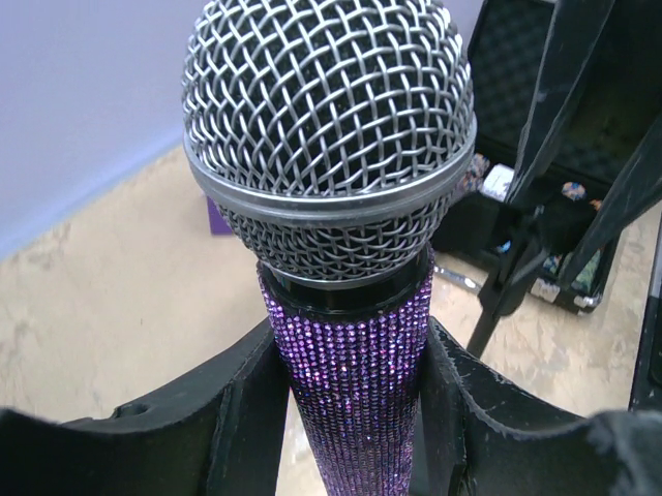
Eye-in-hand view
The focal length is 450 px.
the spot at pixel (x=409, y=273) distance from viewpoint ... 0.09 m
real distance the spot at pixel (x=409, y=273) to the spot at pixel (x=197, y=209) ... 0.58 m
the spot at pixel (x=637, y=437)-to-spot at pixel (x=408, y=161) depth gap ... 0.03 m
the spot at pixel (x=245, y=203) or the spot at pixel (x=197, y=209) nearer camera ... the spot at pixel (x=245, y=203)
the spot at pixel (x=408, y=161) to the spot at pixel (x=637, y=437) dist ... 0.05 m
